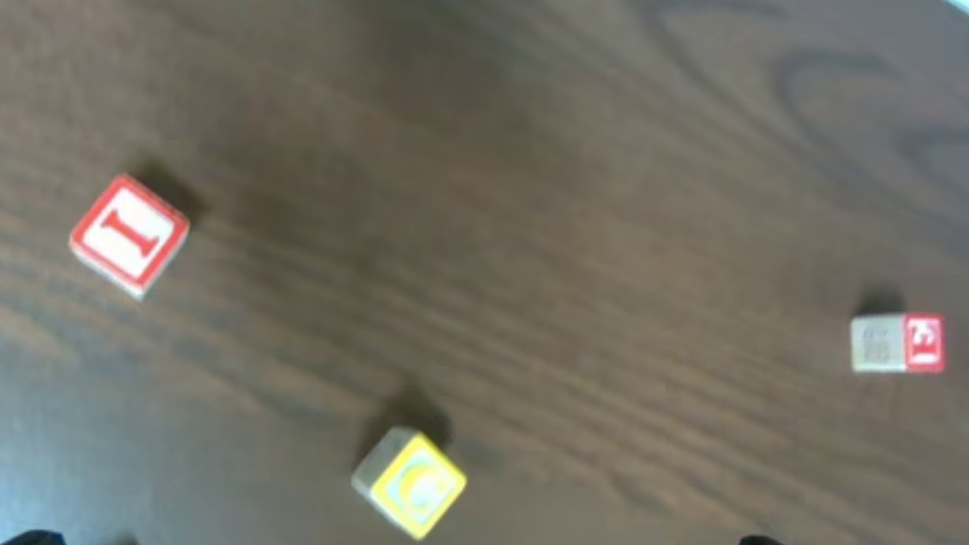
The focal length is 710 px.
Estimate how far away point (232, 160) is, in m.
0.288
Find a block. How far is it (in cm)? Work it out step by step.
Pixel: (409, 476)
Endpoints: (374, 447), (443, 511)
Apparent size = √((443 - 374)² + (511 - 447)²) = 94 px
True size ≈ 3.7 cm
Depth = focal length × true size / apparent size = 710 × 3.7 / 94 = 27.9 cm
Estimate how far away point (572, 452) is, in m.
0.333
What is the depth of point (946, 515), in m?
0.417
